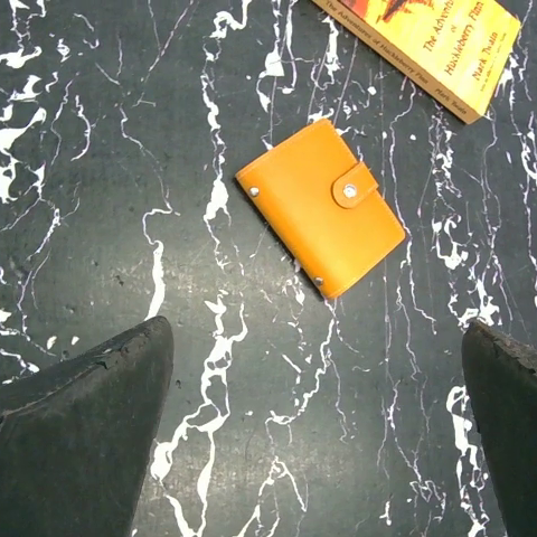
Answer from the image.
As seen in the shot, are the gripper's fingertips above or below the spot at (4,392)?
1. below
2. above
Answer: 2
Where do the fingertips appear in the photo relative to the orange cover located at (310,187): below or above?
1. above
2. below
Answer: 2
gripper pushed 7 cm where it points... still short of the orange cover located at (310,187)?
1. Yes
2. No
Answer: 1
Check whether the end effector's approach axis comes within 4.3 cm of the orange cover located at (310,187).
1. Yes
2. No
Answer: 2
